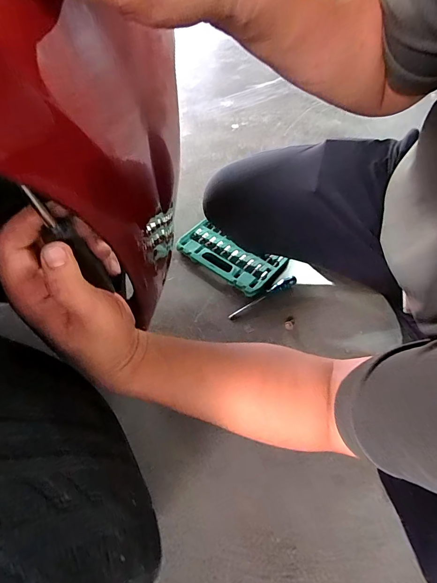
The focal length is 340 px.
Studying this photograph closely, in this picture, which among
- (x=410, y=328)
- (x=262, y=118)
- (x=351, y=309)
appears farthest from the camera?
(x=262, y=118)

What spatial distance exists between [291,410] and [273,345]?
0.083 meters

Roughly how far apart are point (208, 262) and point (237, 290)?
0.342 ft

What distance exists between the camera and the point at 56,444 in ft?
0.614

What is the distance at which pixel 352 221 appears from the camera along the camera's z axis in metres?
0.472

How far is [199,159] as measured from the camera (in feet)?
3.795

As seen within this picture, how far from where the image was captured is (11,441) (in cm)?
16.5

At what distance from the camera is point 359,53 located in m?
0.294

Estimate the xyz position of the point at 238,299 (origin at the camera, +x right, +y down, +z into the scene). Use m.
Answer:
(0.047, 0.018, 0.776)

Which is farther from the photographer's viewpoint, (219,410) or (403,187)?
(403,187)

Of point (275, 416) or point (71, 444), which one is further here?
point (275, 416)

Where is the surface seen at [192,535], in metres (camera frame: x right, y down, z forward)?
(-0.037, 0.353, 0.492)

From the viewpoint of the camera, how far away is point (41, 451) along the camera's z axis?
0.577ft

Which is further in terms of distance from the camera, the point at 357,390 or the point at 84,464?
the point at 357,390

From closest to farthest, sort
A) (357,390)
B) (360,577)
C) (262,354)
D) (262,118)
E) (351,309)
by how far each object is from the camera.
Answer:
(357,390) → (262,354) → (360,577) → (351,309) → (262,118)

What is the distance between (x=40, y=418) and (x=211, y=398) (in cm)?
14.9

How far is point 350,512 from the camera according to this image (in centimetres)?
52.9

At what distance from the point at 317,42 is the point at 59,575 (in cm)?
36.6

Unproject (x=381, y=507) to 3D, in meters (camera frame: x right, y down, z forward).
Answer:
(0.257, 0.339, 0.534)

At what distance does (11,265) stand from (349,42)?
313mm

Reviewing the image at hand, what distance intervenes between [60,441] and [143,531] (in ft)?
0.281

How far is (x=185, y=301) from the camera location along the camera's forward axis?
2.550ft

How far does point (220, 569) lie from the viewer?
46.8 centimetres
